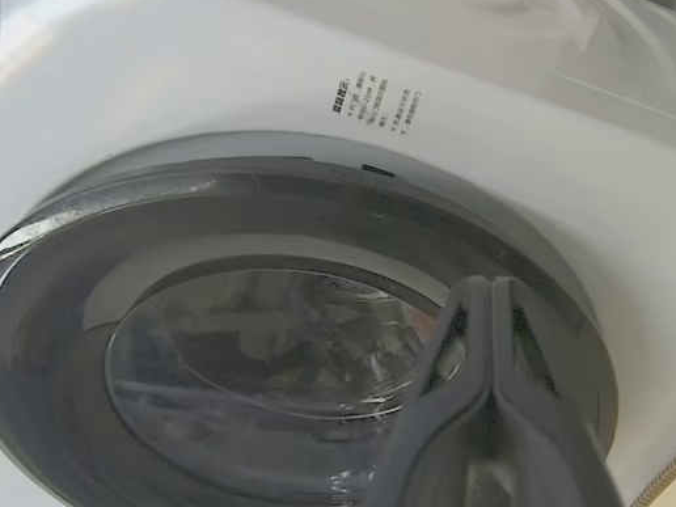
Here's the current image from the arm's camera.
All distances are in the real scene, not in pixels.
The Euclidean distance from pixel [448, 208] to pixel [24, 4] measures 24.4 centimetres.
Measured from the camera, pixel [633, 376] is 49.0 centimetres away.
The range from the camera to pixel [311, 207] is 35.1 centimetres.
Seen from the camera, pixel [169, 115] lies at a depth of 39.3 centimetres.
Looking through the camera, pixel [24, 4] is about 35.7 centimetres away.
As the crow flies, pixel [633, 376] to pixel [169, 115] is 38.7 centimetres.
